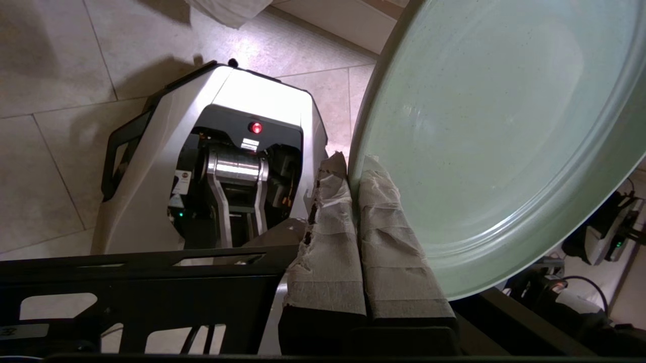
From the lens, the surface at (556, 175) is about 20.0 cm away.
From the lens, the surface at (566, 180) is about 19.8 cm away.
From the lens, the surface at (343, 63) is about 107.8 cm away.
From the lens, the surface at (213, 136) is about 75.1 cm away.
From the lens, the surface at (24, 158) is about 75.2 cm away.
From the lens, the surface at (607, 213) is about 225.9 cm away.
